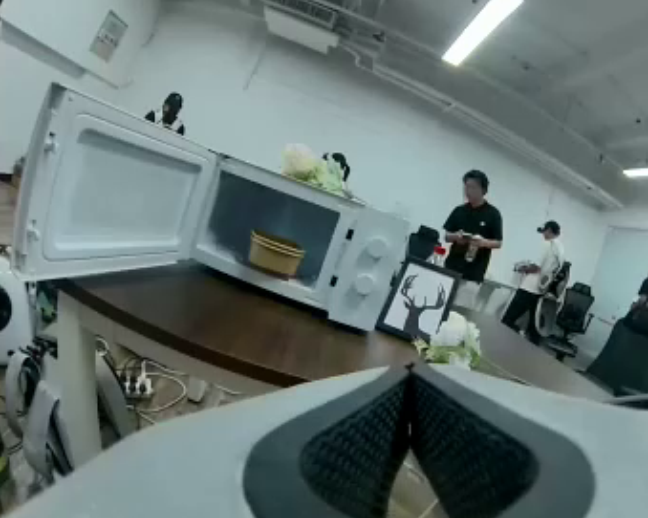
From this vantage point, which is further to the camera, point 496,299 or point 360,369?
point 496,299

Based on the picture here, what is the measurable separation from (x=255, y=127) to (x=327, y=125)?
0.981m

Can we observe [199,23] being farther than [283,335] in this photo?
Yes

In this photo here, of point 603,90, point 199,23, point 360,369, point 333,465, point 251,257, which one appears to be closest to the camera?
point 333,465

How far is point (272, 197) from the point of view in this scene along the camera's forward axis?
32.10 inches

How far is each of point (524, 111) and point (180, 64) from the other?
16.536 ft

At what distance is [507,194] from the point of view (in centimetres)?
370.0

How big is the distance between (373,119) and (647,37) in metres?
3.517

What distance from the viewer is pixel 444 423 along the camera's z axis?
82mm

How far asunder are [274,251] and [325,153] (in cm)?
347.0

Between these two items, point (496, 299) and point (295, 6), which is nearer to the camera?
point (295, 6)

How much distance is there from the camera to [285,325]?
1.794 ft

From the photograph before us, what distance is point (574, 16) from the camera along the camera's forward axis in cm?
155.7

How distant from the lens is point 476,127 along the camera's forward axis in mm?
3476

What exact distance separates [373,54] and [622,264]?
208.54 inches

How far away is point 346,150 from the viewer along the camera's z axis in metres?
3.776

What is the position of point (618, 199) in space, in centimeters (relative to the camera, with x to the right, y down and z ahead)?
(502.9, -93.9, 323.2)

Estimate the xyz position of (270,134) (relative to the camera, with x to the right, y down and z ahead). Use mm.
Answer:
(-777, -1635, 3779)

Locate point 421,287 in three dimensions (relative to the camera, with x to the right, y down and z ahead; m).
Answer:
(0.236, 0.075, 0.684)

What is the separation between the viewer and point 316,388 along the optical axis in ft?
0.318

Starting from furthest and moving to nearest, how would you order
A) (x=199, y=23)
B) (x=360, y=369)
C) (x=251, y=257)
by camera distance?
(x=199, y=23) > (x=251, y=257) > (x=360, y=369)

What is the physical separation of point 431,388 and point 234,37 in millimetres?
4845

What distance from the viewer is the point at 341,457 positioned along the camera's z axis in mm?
75
